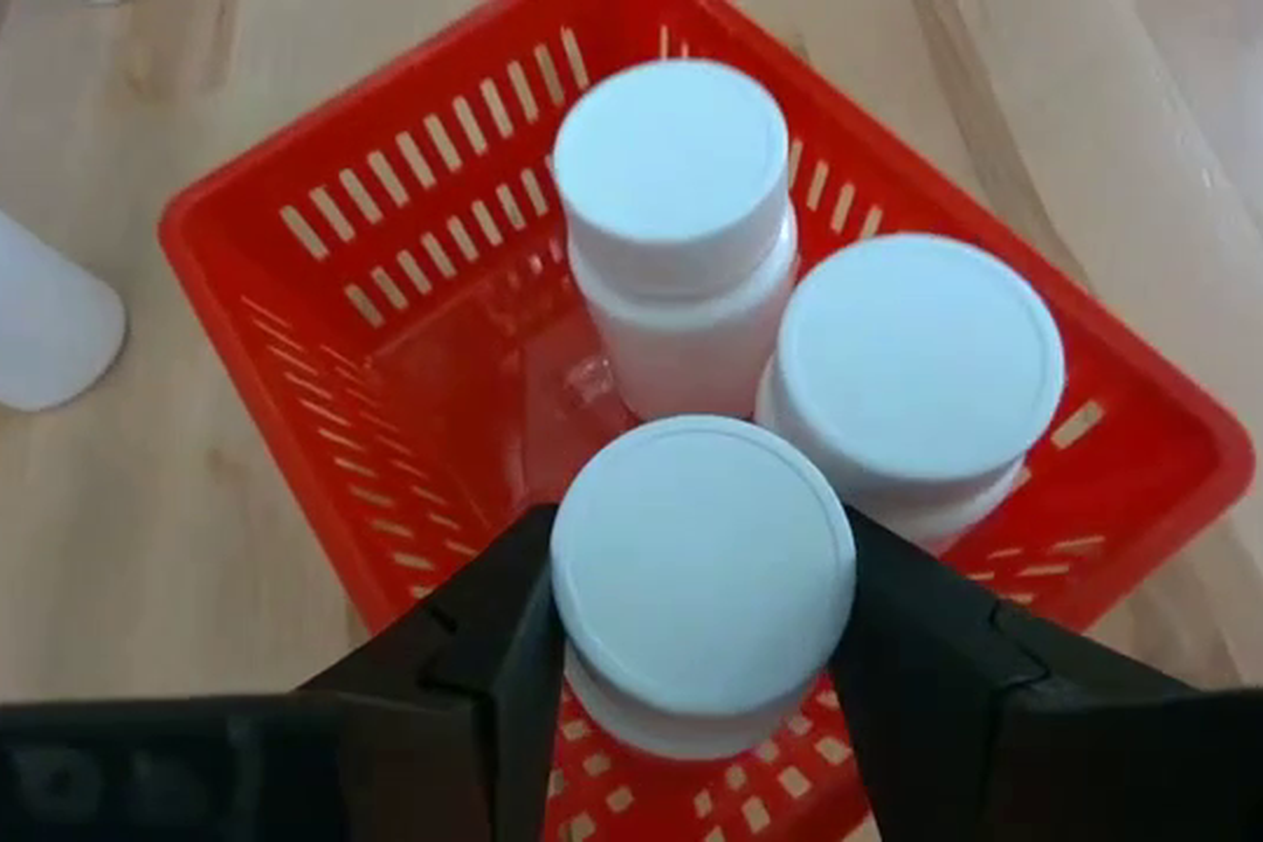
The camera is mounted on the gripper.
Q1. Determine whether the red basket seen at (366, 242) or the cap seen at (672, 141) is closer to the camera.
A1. The cap, by the look of it.

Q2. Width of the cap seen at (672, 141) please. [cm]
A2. I'd put it at 3.4 centimeters.

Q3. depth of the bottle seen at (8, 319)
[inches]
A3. It's about 6.8 inches away.

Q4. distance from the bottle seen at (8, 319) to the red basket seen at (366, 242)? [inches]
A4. It comes to 3.4 inches.

